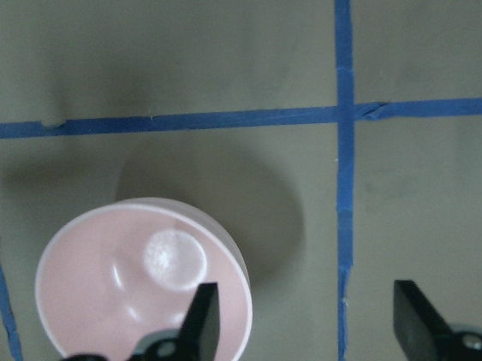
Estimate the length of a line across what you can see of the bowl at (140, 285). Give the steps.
Physical span ≈ 11.6 cm
Opposite edges: (35, 279), (248, 279)
Apparent span = 248 − 35 = 213 px
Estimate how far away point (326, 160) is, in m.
0.241
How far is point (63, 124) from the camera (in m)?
0.246
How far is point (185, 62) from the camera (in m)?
0.233
